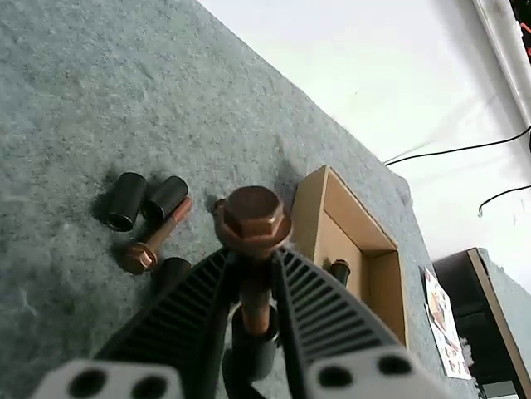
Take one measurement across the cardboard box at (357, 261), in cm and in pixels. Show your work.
True size ≈ 17.1 cm
Edge pixels: (297, 188), (404, 318)
Apparent size = √((404 − 297)² + (318 − 188)²) = 168 px
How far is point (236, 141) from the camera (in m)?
0.358
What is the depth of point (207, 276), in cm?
11.2
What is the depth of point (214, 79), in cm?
37.5
